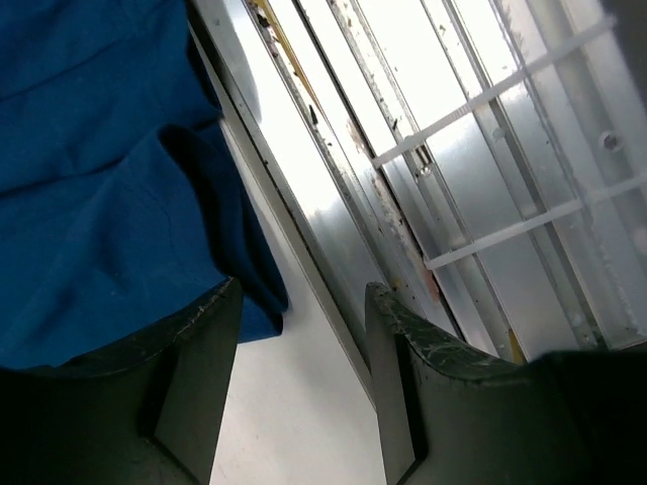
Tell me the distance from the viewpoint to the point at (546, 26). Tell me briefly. Along the camera's viewing axis, the point at (546, 26) is 5.3 inches out.
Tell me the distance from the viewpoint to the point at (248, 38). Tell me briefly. Along the camera's viewing axis, the point at (248, 38) is 6.8 inches out.
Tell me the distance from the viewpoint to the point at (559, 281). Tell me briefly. Along the camera's viewing axis, the point at (559, 281) is 6.1 inches out.
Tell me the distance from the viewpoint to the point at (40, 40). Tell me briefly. Along the camera's viewing axis, the point at (40, 40) is 6.7 inches out.
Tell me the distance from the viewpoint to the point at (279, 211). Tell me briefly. Along the camera's viewing axis, the point at (279, 211) is 6.8 inches out.
